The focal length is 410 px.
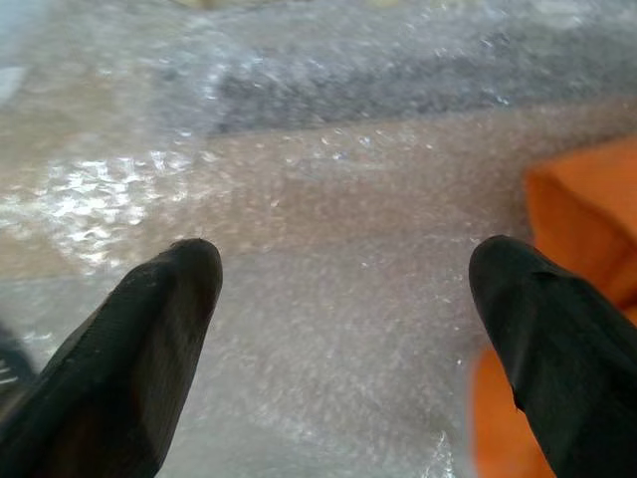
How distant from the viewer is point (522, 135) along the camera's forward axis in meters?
0.187

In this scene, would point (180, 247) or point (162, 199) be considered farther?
point (162, 199)

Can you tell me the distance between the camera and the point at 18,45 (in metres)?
0.167

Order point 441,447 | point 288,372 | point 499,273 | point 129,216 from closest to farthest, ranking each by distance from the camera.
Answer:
point 499,273 → point 129,216 → point 288,372 → point 441,447

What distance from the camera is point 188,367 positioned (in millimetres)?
81

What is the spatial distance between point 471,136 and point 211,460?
230 mm

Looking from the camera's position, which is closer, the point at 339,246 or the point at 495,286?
the point at 495,286

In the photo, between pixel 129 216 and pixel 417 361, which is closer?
pixel 129 216

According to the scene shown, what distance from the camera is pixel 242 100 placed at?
0.169m

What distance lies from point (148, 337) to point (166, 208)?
0.113 m

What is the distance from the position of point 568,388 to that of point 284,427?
20.2 cm

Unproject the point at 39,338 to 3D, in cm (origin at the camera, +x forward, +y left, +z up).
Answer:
(18.5, 12.9, -4.6)

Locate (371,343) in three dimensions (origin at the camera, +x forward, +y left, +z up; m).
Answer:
(0.220, -0.027, -0.057)

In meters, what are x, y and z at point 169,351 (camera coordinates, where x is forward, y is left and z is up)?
(0.071, 0.027, -0.020)

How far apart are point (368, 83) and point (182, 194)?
0.312ft

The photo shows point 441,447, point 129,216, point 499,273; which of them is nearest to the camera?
point 499,273

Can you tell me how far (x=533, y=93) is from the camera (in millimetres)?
190

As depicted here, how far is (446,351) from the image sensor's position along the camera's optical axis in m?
0.233

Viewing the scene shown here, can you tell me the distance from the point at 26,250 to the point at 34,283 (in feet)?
0.051

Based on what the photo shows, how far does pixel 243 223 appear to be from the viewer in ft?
0.579

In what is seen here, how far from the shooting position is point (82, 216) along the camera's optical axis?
0.162 meters

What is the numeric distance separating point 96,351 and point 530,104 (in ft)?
0.660

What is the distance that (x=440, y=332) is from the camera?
0.226 m
